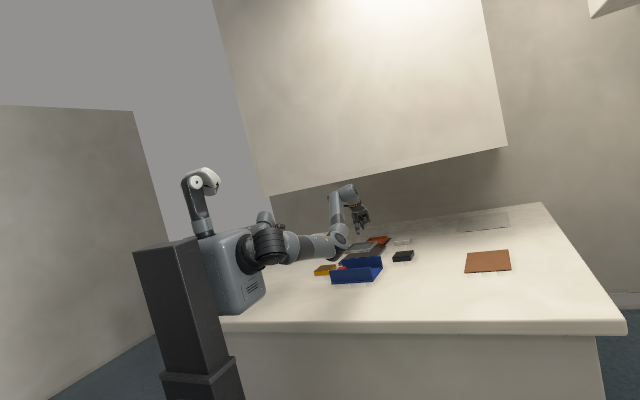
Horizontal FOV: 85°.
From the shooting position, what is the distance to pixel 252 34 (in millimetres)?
2103

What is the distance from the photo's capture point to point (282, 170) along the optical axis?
218.7cm

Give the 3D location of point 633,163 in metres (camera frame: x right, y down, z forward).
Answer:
(2.052, -0.239, 2.275)

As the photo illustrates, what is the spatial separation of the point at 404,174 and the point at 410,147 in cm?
113.4

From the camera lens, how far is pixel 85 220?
3.67 metres

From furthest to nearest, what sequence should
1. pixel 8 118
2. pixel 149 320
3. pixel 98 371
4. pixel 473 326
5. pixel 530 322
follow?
pixel 149 320 > pixel 98 371 > pixel 8 118 > pixel 473 326 > pixel 530 322

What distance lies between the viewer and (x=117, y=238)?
12.934ft

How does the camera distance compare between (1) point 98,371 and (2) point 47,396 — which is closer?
(2) point 47,396

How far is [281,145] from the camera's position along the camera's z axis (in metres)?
2.16

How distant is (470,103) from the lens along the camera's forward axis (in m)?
1.67

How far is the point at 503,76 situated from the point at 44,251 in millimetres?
4250

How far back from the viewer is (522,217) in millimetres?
2117

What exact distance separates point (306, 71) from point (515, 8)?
1590 millimetres

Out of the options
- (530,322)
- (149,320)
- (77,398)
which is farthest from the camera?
(149,320)

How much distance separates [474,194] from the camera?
272.4cm

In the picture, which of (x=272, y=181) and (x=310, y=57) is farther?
(x=272, y=181)

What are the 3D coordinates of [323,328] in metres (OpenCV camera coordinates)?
(0.014, 0.498, 1.348)

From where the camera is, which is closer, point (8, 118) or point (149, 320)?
point (8, 118)

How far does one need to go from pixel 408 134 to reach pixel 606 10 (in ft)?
2.90

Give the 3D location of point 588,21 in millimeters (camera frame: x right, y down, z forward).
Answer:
(1732, -1152, 2243)

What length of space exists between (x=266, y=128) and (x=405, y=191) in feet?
4.48

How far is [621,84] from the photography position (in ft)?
7.32

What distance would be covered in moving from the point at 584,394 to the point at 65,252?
4.11 metres
